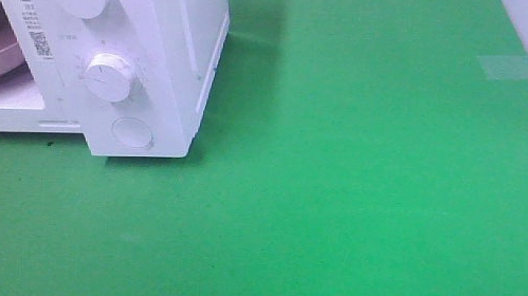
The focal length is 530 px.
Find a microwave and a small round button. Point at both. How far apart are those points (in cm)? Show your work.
Microwave: at (110, 66), depth ≈ 42.6 cm
Small round button: at (85, 4), depth ≈ 38.9 cm
Difference across the image ≈ 3.3 cm
Depth difference = 42.6 - 38.9 = 3.7 cm
Distance = sqrt(difference across the image^2 + depth difference^2) = sqrt(3.3^2 + 3.7^2) = 5.0 cm
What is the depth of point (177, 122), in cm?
48.3
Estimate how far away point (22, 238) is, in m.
0.47
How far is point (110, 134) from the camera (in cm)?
49.1
